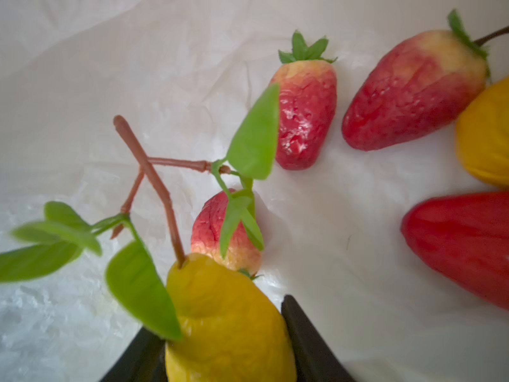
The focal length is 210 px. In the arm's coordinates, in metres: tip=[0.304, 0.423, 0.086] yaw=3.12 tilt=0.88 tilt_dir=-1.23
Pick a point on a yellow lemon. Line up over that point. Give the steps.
Yellow lemon: pixel (223, 298)
Where the gripper would land: (225, 308)
Offset right in the image ≈ 0.009 m
Offset up in the image ≈ 0.006 m
Image right, in the arm's axes = (cos(yaw), sin(yaw)) = (cos(3.12), sin(3.12)) = (-1.000, 0.022)
Image up, in the arm's axes = (-sin(yaw), cos(yaw)) = (-0.022, -1.000)
Move = offset right × image right + offset up × image up = 0.009 × (-1.000, 0.022) + 0.006 × (-0.022, -1.000) = (-0.009, -0.006) m
Goal = tip + move = (0.304, 0.423) + (-0.009, -0.006) = (0.295, 0.417) m
Length of the move = √((-0.009)² + (-0.006)²) = 0.011 m
Lined up already (within 0.02 m)? 0.011 < 0.02, so yes
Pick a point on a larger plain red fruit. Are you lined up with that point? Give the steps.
Larger plain red fruit: pixel (471, 247)
Where the gripper would land: (225, 308)
Offset right in the image ≈ 0.110 m
Offset up in the image ≈ 0.023 m
Image right, in the arm's axes = (cos(yaw), sin(yaw)) = (cos(3.12), sin(3.12)) = (-1.000, 0.022)
Image up, in the arm's axes = (-sin(yaw), cos(yaw)) = (-0.022, -1.000)
Move = offset right × image right + offset up × image up = 0.110 × (-1.000, 0.022) + 0.023 × (-0.022, -1.000) = (-0.111, -0.021) m
Goal = tip + move = (0.304, 0.423) + (-0.111, -0.021) = (0.193, 0.402) m
Length of the move = √((-0.111)² + (-0.021)²) = 0.113 m
Lined up (within 0.02 m)? 0.113 ≥ 0.02, so no
